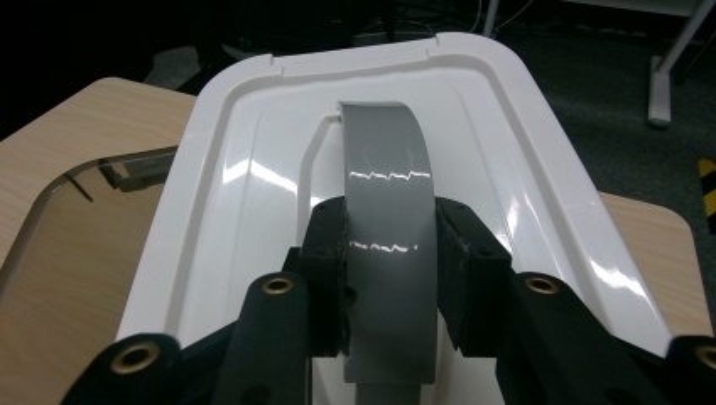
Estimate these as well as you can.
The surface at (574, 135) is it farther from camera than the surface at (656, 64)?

nope

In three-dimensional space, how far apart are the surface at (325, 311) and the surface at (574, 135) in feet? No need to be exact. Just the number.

5

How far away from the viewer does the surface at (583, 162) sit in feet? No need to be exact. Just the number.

4

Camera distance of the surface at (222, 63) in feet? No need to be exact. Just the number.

6

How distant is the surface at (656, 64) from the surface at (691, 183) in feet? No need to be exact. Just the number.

2

